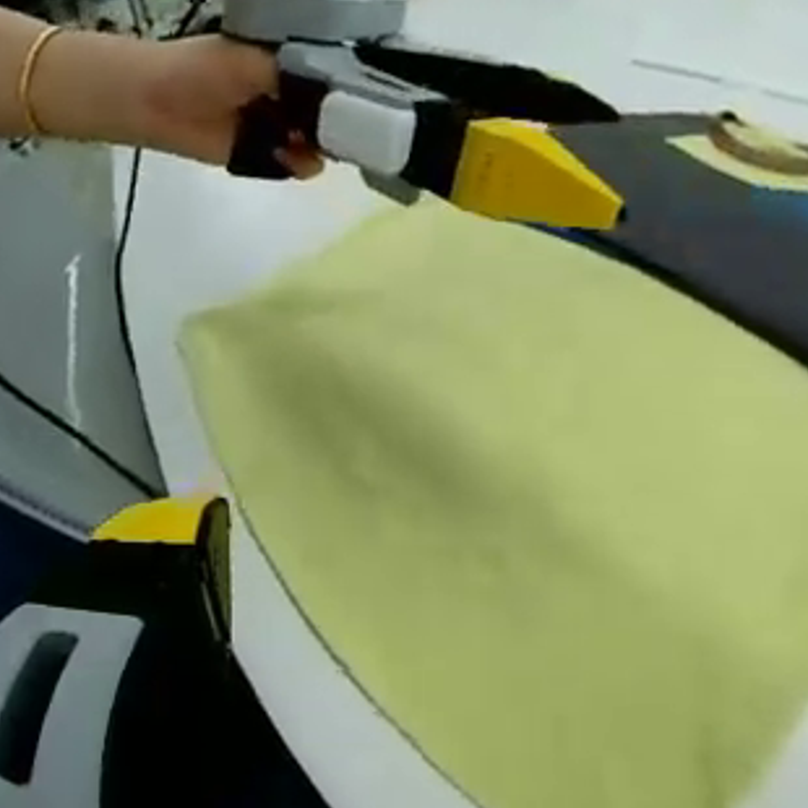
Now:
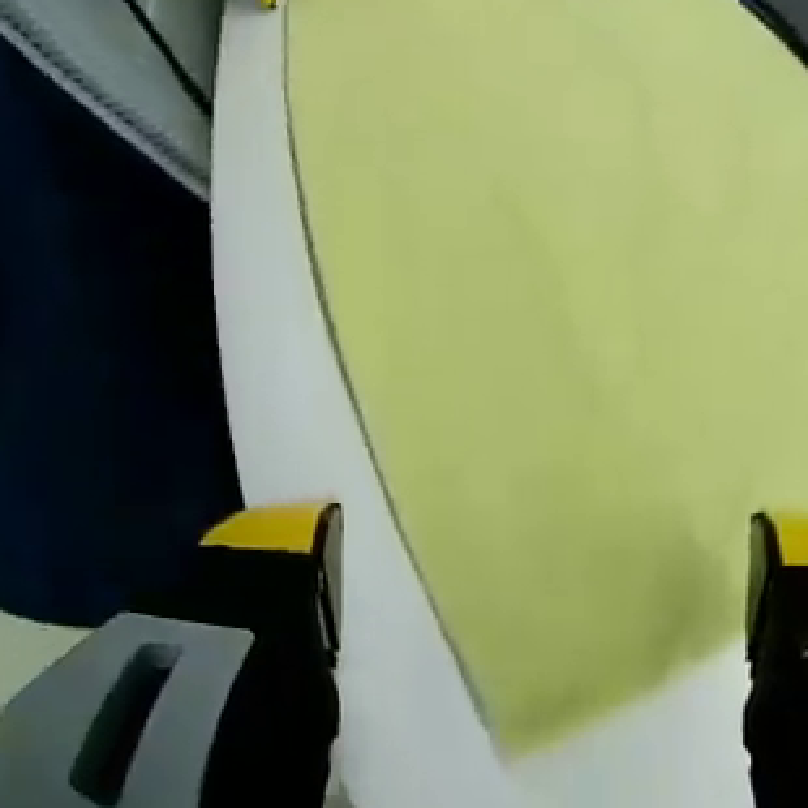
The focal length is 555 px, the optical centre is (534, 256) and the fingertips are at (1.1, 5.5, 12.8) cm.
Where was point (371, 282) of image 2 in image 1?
[353, 616]
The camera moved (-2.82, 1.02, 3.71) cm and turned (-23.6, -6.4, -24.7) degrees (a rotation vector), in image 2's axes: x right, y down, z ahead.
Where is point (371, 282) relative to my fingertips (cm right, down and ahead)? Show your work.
Same point in image 1: (353, 616)
Lens distortion: too large to triangulate
Estimated depth ≈ 16.0 cm
Right of the camera ≈ -4.9 cm
Down from the camera ≈ 0.8 cm
Offset = (right, down, depth) − fingertips = (-4.9, 0.8, 16.0) − (1.1, 5.5, 12.8) = (-6.0, -4.7, 3.2) cm
Is that point where the fingertips would close? no
